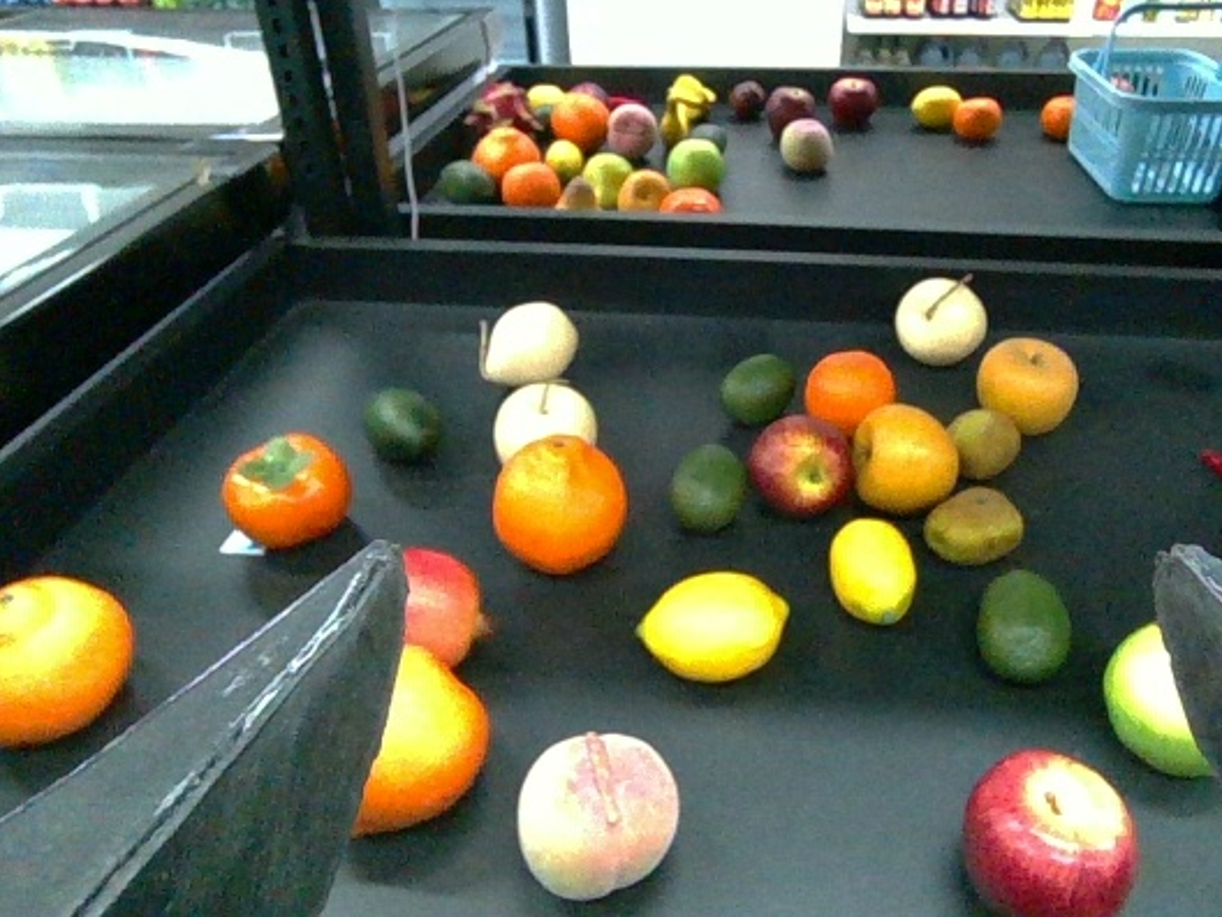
Prompt: Which side edge of the image is the avocado close to, left or right?
Response: Right.

Prompt: If this photo were cropped to just its right half, would most of the red apple survive the crop?
Response: Yes.

